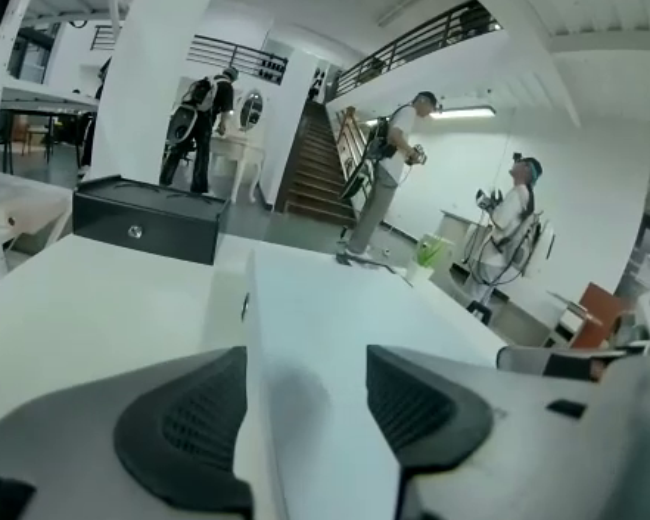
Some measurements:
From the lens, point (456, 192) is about 3.19 metres away.
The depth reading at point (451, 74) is 2.15 metres.
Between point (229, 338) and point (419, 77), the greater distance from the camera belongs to point (419, 77).
